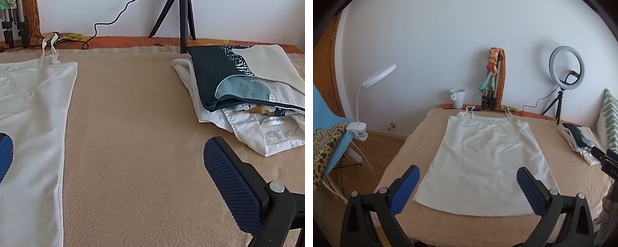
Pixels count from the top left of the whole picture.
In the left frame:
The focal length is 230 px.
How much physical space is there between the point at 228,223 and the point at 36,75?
42.0cm

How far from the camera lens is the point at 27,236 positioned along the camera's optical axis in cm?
19.9

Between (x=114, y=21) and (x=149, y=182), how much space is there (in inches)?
17.79

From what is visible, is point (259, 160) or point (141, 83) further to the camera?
point (141, 83)

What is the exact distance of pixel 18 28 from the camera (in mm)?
502

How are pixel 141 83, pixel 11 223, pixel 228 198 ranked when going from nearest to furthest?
pixel 228 198 → pixel 11 223 → pixel 141 83

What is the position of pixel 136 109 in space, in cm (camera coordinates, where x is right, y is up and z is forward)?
(-2.5, 2.3, 37.3)

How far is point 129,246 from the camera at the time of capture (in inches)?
8.62

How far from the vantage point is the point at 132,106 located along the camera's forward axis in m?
0.377

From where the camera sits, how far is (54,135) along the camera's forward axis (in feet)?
0.970

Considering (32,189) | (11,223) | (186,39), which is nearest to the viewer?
(11,223)

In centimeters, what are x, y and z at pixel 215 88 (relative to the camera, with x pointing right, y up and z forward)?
(9.0, 4.7, 32.1)

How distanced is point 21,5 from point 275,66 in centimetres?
58.7

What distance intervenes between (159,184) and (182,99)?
0.566ft

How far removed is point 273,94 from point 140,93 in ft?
0.761

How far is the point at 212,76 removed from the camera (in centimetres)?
35.3

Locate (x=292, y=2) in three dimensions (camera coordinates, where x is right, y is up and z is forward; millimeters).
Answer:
(486, 350, 584)

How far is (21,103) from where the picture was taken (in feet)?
1.123

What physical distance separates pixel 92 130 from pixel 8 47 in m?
0.391

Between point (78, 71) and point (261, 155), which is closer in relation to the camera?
point (261, 155)

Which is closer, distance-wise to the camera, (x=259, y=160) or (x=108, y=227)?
(x=108, y=227)

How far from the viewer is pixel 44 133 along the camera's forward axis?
11.63 inches

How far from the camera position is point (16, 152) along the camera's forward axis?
0.270 meters
